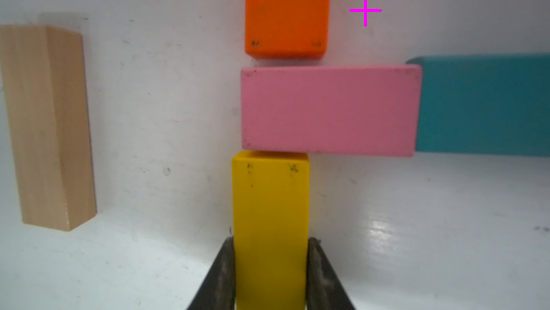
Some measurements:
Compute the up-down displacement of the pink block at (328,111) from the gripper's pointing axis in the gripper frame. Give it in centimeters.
up 6.0
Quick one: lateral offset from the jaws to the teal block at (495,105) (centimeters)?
right 6.4
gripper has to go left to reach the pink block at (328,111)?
no
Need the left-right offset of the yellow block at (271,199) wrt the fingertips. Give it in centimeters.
left 0.3
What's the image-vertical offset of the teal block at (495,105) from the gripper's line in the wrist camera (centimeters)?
up 6.5
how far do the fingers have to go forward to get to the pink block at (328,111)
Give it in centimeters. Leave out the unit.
0.6
